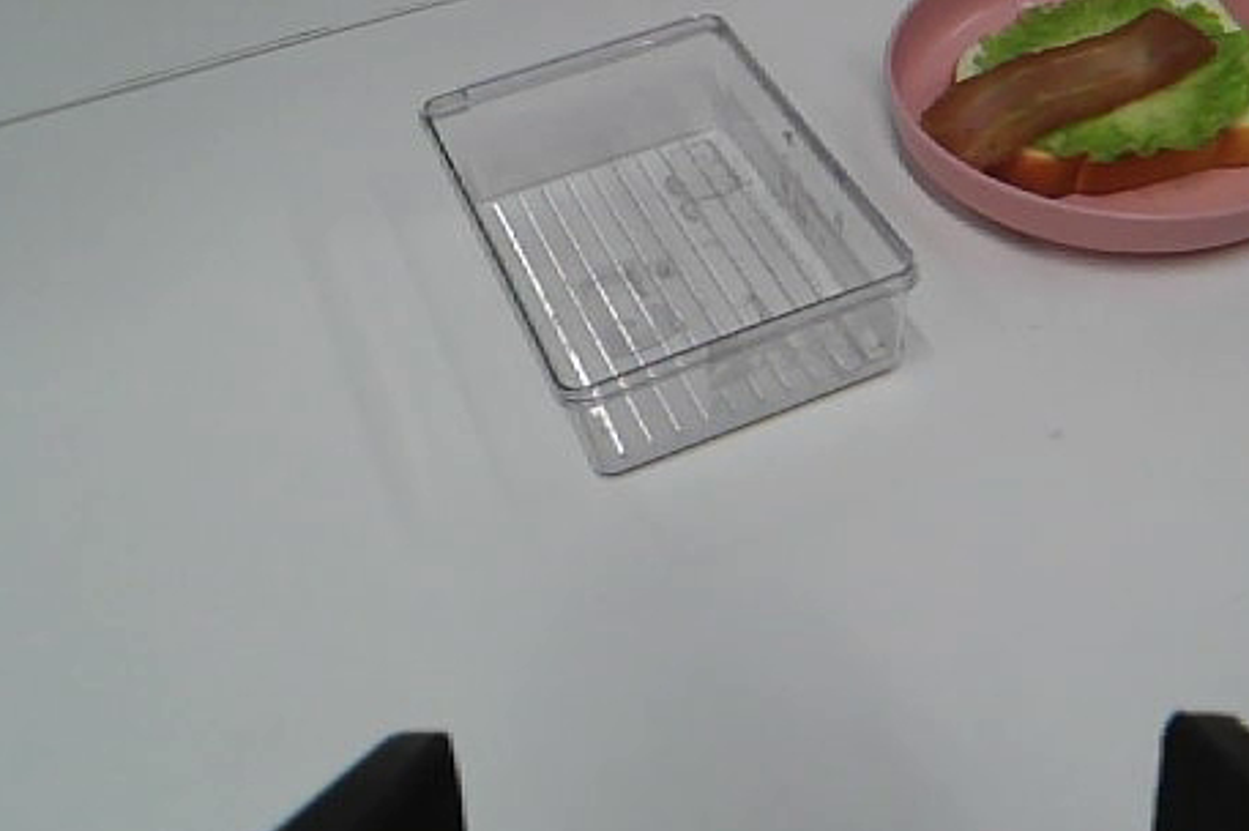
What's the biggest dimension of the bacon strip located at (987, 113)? Approximately 11.8 cm
